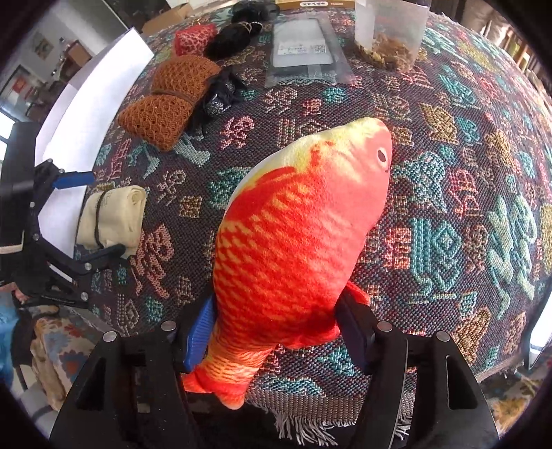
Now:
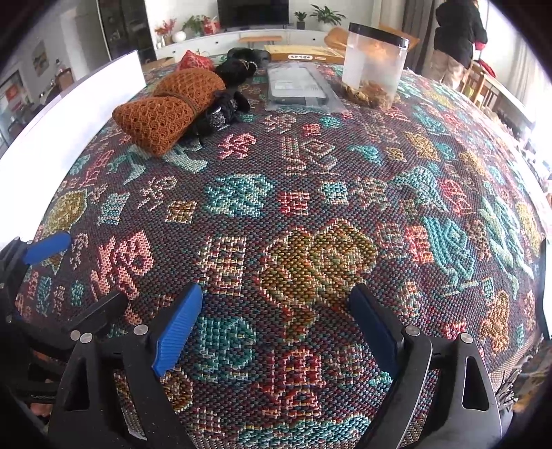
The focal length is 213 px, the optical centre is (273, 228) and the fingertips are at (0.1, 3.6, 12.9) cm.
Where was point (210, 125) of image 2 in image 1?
[208, 115]
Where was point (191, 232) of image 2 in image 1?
[199, 226]
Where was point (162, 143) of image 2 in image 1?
[167, 141]
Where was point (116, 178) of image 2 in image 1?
[137, 172]
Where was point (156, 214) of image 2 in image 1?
[172, 209]
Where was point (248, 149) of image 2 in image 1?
[246, 136]
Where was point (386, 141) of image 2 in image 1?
[395, 118]
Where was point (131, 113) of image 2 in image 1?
[133, 121]
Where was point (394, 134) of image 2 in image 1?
[407, 108]
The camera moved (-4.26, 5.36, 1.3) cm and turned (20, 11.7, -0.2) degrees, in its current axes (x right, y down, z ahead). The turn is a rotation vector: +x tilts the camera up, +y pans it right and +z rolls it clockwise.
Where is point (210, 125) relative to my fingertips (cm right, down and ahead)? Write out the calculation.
Same point in image 1: (208, 115)
Lens distortion: noticeable, but triangulation still works here
Without the rotation = (208, 115) rotated by (-20, -11.7, 0.2) degrees = (167, 193)
Disparity in y = 193 − 125 = 68 px
Pixels from centre = 193 − 228 = -35 px
Depth = (focal length × move down − pixels from centre × move ahead) ÷ disparity = (213 × 5.36 − (-35) × 1.3) ÷ 68 = (1141.68 − (-45.5)) ÷ 68 = 1187.18 ÷ 68 = 17.5 cm
Right of the camera ≈ -5.8 cm
Down from the camera ≈ -9.6 cm
From the fingertips = (right, down, depth) − fingertips = (-5.8, -9.6, 17.5) − (0.1, 3.6, 12.9) = (-5.9, -13.2, 4.6) cm
Would closing now pinch that exact spot? no
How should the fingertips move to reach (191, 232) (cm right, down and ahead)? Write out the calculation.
Same point in image 1: (199, 226)
Lens distortion: small
Without the rotation = (199, 226) rotated by (-20, -11.7, 0.2) degrees = (138, 307)
Disparity in y = 307 − 232 = 75 px
Pixels from centre = 307 − 228 = 79 px
Depth = (focal length × move down − pixels from centre × move ahead) ÷ disparity = (213 × 5.36 − 79 × 1.3) ÷ 75 = (1141.68 − 102.7) ÷ 75 = 1038.98 ÷ 75 = 13.9 cm
Right of the camera ≈ -5.6 cm
Down from the camera ≈ 0.2 cm
From the fingertips = (right, down, depth) − fingertips = (-5.6, 0.2, 13.9) − (0.1, 3.6, 12.9) = (-5.7, -3.4, 1.0) cm
Would closing now pinch that exact spot? no
